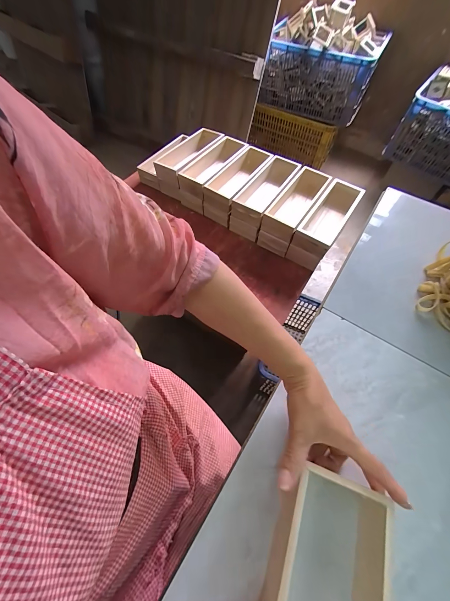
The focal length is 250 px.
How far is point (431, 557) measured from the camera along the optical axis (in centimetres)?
29.8

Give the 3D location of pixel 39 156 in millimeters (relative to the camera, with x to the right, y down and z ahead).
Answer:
(-107, -83, 140)

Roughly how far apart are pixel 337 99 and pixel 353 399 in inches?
66.31

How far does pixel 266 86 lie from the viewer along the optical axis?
5.032 ft

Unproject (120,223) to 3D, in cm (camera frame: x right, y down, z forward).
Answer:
(-8.5, -6.3, 20.0)

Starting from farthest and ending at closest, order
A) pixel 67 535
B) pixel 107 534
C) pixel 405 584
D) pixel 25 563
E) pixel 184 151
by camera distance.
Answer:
pixel 184 151, pixel 405 584, pixel 107 534, pixel 67 535, pixel 25 563

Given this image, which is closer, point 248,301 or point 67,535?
point 67,535

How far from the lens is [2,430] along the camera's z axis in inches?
5.03

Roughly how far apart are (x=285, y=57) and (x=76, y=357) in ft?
6.090

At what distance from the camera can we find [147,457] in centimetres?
32.6

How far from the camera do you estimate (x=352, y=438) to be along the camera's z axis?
28.9cm

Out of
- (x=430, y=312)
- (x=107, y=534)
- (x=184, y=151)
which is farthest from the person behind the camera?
(x=184, y=151)

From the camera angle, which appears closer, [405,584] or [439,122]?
[405,584]

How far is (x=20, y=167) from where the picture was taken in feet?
0.427

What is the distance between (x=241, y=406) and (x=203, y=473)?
2.210 feet

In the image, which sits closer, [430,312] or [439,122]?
[430,312]

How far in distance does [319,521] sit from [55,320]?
0.374 meters

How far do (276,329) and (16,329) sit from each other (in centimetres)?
25.2

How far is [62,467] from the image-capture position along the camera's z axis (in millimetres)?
152

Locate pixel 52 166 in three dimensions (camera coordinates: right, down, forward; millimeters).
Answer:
(-104, -81, 147)

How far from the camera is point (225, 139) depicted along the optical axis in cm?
91.2

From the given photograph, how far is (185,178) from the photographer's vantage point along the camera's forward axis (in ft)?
2.654

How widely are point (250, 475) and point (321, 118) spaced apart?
1.834 metres
